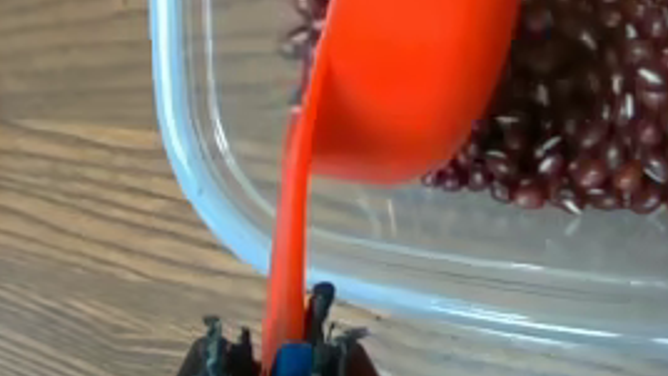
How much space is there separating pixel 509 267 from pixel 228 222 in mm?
84

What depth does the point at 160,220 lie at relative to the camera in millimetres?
281

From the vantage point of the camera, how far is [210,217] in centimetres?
17.0

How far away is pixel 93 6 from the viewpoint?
0.930 feet

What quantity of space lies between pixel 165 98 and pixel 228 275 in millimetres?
108

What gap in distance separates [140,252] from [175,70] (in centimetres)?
13.1

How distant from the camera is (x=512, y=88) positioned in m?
0.182

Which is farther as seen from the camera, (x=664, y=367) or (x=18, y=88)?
(x=18, y=88)

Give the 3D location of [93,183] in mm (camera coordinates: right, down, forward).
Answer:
(-88, -2, 296)

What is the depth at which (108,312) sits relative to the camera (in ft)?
0.990

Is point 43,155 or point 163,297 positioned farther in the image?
point 43,155

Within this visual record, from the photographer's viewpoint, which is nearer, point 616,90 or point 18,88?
point 616,90

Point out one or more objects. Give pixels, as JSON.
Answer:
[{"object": "clear tub", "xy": [225, 227]}]

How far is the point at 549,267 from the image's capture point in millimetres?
212

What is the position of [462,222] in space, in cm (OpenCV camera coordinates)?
(3.4, 0.9, 22.2)

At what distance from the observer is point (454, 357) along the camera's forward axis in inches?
9.06

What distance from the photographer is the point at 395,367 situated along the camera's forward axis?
0.791ft

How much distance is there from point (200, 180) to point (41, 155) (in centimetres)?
16.4
